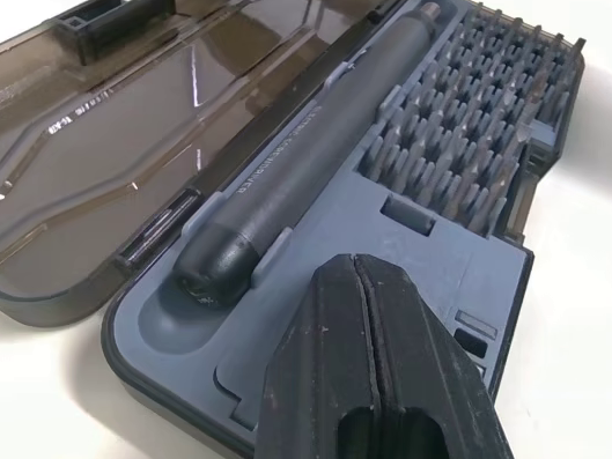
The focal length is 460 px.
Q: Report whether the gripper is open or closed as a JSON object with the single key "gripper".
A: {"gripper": "closed"}
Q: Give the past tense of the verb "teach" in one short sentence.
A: The past tense of "teach" is "taught".
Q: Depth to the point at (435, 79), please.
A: The estimated depth of the point at (435, 79) from the camera is 15.6cm.
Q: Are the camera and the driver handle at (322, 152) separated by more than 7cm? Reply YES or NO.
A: YES
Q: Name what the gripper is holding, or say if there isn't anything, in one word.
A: Nothing
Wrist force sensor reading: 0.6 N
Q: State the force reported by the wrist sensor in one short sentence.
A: The wrist sensor reports a force of 0.6 N.
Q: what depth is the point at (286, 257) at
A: The distance between the lens and the point at (286, 257) is 10.5cm.
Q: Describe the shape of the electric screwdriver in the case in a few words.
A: Long cylinder with a rounded end
